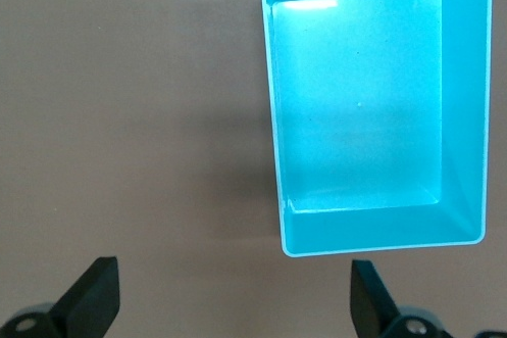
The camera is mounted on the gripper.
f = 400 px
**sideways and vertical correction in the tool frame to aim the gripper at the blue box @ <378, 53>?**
Right: 16.5 cm / up: 11.3 cm.

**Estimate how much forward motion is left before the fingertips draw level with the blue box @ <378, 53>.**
37.2 cm.

